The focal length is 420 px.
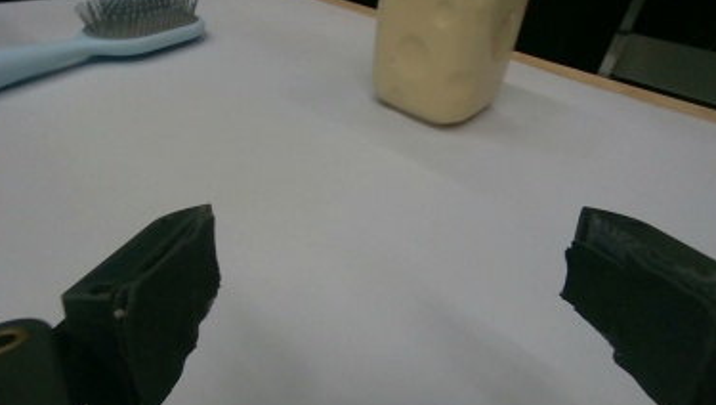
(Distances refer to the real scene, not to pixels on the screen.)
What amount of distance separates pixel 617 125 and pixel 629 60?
147.0 cm

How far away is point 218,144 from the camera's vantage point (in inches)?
10.59

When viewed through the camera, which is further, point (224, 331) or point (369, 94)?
point (369, 94)

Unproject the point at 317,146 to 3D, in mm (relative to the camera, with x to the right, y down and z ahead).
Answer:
(-27, -37, 276)

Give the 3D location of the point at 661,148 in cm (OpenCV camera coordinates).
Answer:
(22.6, -4.0, 31.2)

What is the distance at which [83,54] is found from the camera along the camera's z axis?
33.9 cm

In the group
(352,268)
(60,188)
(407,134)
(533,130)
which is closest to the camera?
(352,268)

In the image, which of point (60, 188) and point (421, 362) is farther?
point (60, 188)

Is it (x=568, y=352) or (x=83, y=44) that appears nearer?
(x=568, y=352)

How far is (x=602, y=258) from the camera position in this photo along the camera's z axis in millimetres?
78

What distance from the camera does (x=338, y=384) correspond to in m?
0.15

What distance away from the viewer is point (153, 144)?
0.862 ft

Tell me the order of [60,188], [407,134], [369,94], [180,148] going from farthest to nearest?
[369,94] > [407,134] > [180,148] > [60,188]

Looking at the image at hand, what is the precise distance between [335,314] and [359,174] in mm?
103

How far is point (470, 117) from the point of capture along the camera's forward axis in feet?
1.07

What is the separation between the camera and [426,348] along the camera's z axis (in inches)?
6.47

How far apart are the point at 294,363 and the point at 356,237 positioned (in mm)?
74

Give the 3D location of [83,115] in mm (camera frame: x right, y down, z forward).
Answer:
(-192, -61, 284)

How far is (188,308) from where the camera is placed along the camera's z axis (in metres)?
0.08

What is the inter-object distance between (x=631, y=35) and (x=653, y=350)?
176.6 centimetres

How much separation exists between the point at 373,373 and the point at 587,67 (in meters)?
1.77

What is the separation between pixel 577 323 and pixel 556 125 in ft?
0.65

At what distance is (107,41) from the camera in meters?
0.34
